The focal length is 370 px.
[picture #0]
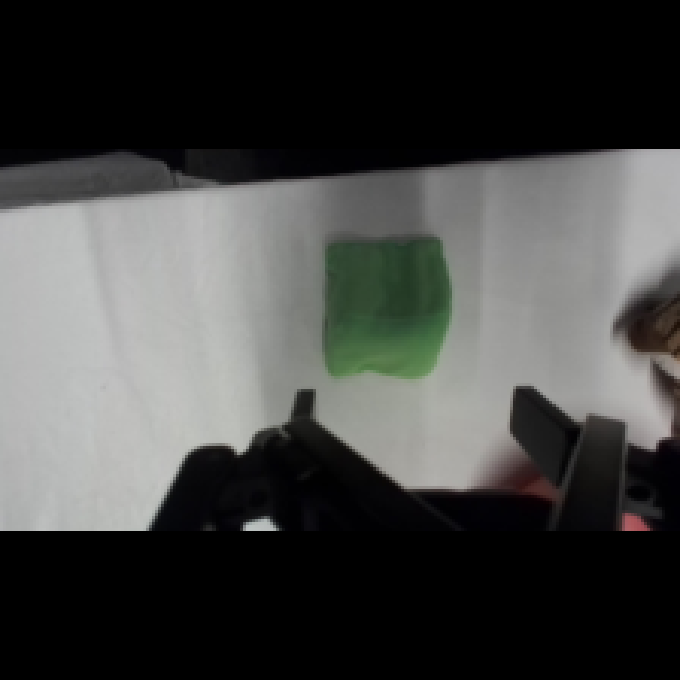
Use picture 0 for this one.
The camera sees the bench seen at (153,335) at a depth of 27.2 centimetres.
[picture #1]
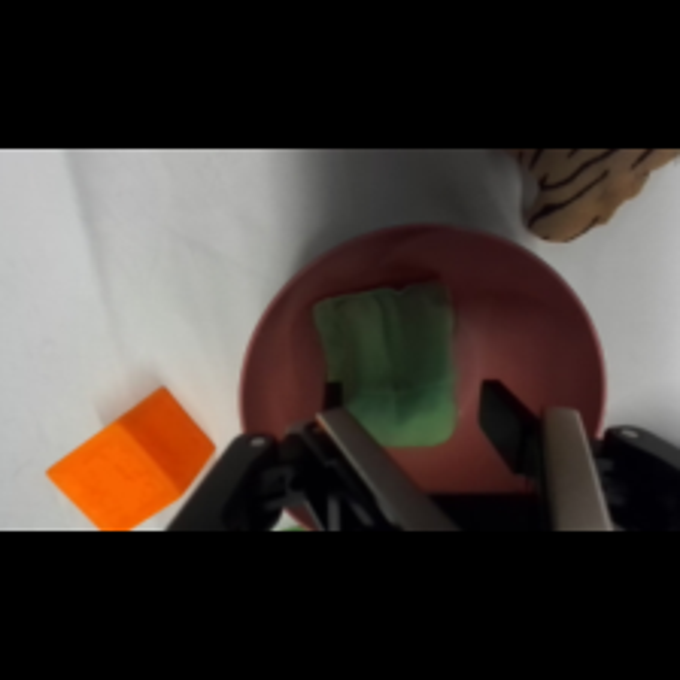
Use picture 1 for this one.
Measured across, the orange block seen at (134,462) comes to 5.2 centimetres.
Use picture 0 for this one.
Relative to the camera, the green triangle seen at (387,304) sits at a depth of 22.6 centimetres.
